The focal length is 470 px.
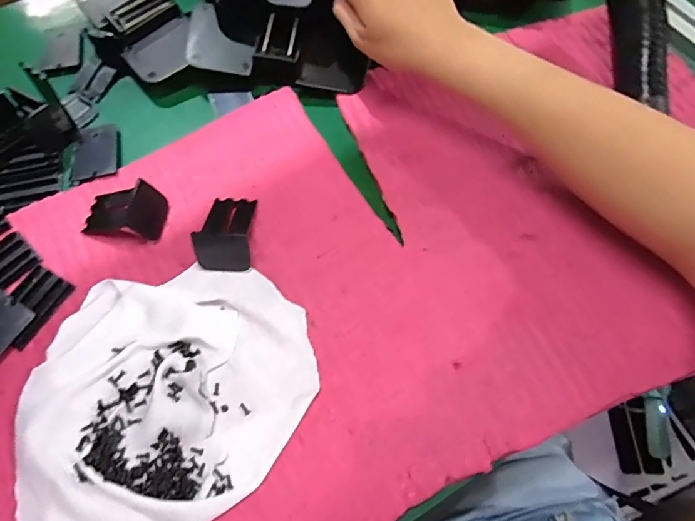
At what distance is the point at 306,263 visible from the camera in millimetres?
345

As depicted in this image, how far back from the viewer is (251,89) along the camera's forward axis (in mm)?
411

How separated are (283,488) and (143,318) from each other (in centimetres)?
14.3

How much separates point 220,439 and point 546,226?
27.2cm

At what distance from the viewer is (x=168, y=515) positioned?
26.9 centimetres

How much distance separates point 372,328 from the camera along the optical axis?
1.072 ft

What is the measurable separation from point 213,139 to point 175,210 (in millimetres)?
71

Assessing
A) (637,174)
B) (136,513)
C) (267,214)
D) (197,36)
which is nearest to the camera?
(136,513)

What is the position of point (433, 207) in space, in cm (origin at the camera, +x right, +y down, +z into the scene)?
(6.5, -4.0, 36.6)

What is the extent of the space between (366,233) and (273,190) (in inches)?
3.21

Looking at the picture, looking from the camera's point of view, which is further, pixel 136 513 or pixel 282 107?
pixel 282 107

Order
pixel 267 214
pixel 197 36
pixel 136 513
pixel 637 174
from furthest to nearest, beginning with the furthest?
pixel 197 36 > pixel 267 214 > pixel 637 174 > pixel 136 513

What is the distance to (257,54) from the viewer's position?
1.303 ft

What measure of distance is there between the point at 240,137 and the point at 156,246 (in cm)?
11.4

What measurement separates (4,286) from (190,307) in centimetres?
13.2

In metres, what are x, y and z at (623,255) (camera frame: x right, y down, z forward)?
(0.195, -0.004, 0.349)

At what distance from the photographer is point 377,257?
35.0 cm

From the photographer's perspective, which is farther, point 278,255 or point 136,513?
point 278,255

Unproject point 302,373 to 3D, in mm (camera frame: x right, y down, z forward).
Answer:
(-30, 74, 309)

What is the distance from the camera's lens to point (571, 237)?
354 millimetres

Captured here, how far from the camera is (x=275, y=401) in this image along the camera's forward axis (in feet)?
0.99

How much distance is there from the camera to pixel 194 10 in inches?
16.50

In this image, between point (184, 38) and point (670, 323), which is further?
point (184, 38)
